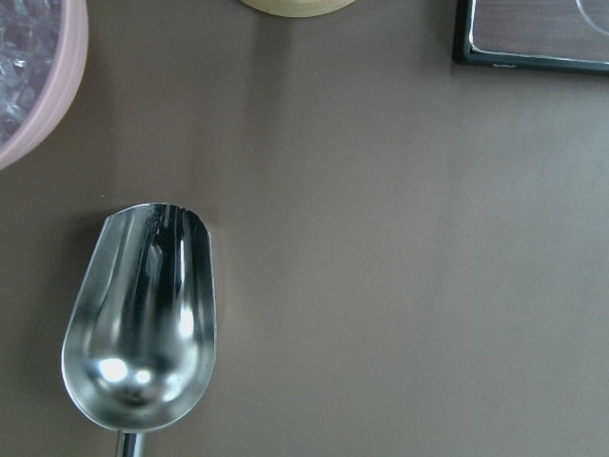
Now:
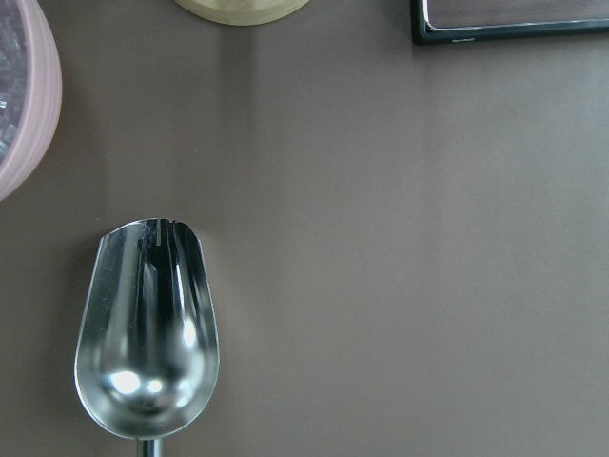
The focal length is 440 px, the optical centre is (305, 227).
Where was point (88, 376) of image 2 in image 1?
[74, 359]
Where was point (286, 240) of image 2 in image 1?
[296, 243]
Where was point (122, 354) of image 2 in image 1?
[112, 340]
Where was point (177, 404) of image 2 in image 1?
[164, 397]
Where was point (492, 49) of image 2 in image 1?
[529, 79]
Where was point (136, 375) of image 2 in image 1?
[125, 363]
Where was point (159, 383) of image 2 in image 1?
[147, 373]
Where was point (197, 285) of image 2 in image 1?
[200, 277]
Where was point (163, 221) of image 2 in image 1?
[172, 207]
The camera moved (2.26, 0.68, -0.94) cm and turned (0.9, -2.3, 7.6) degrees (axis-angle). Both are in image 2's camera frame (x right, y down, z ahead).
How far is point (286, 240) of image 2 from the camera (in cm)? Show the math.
Match in image 1: (296, 243)
Lens distortion: small
With the camera's turn undone = (296, 243) rotated by (-0.9, 2.3, -7.6) degrees = (316, 250)
Disparity in x = 316 - 286 = 30 px
Pixels from centre = 316 - 305 = 11 px
Depth = (focal length * move right - pixels from centre * move ahead) / disparity = (440 * 2.26 - 11 * (-0.94)) / 30 = (994.4 - (-10.34)) / 30 = 1004.74 / 30 = 33.5 cm
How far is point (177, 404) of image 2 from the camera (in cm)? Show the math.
Match in image 1: (164, 397)
Lens distortion: small
With the camera's turn undone = (164, 397) rotated by (-0.9, 2.3, -7.6) degrees = (206, 419)
Disparity in x = 206 - 177 = 29 px
Pixels from centre = 206 - 305 = -99 px
Depth = (focal length * move right - pixels from centre * move ahead) / disparity = (440 * 2.26 - (-99) * (-0.94)) / 29 = (994.4 - 93.06) / 29 = 901.34 / 29 = 31.1 cm
